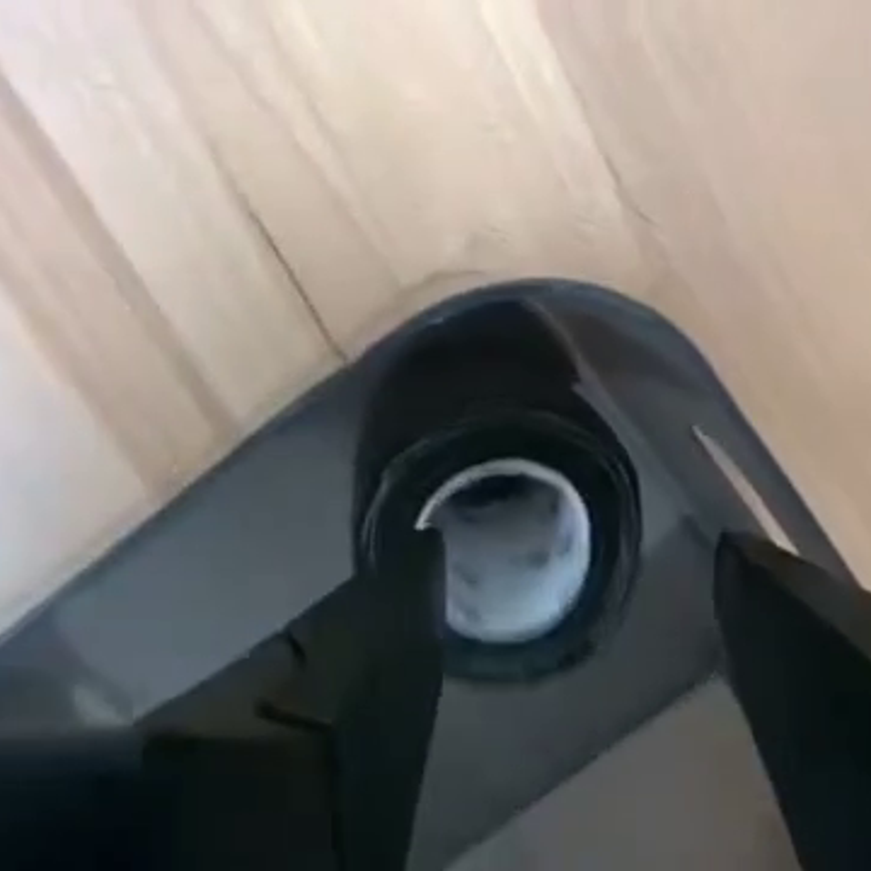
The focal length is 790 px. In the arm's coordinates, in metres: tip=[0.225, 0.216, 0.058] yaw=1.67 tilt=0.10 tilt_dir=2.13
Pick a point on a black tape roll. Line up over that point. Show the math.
Black tape roll: pixel (511, 376)
Where the gripper would land: (539, 427)
Error right in the image ≈ -0.006 m
Error up in the image ≈ 0.012 m
Image right, in the arm's axes = (cos(yaw), sin(yaw)) = (cos(1.67), sin(1.67)) = (-0.099, 0.995)
Image up, in the arm's axes = (-sin(yaw), cos(yaw)) = (-0.995, -0.099)
Move = error right × image right + error up × image up = -0.006 × (-0.099, 0.995) + 0.012 × (-0.995, -0.099) = (-0.011, -0.007) m
Goal = tip + move = (0.225, 0.216) + (-0.011, -0.007) = (0.214, 0.209) m
Distance to move = √((-0.011)² + (-0.007)²) = 0.013 m
Lined up already (within 0.02 m)? 0.013 < 0.02, so yes
